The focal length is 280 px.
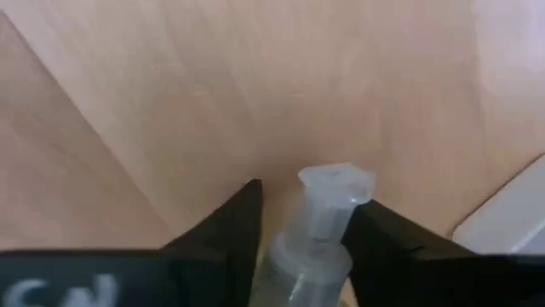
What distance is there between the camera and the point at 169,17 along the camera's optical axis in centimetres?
8.1

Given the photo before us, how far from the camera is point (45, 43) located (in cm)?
7.5

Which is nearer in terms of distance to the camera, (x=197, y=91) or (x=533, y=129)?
(x=197, y=91)

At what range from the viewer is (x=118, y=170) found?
90 mm

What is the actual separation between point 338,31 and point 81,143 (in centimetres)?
9.3

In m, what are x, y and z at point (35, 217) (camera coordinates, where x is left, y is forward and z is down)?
(0.075, 0.086, 0.020)

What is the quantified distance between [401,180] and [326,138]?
0.046 metres

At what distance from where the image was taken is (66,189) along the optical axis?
8.7 centimetres

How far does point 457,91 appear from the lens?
122 mm

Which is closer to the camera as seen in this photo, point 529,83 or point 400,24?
point 400,24

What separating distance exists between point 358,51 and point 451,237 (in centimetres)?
11.4

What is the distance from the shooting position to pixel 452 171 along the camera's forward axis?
134mm

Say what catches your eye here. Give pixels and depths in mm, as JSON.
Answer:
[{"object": "pump cap", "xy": [335, 186], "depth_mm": 83}]

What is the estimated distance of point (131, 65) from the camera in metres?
0.082

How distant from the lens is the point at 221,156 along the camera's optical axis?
9.8cm

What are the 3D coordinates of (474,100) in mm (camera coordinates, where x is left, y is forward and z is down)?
(-93, 126, -25)

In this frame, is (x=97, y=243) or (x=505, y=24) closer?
(x=97, y=243)
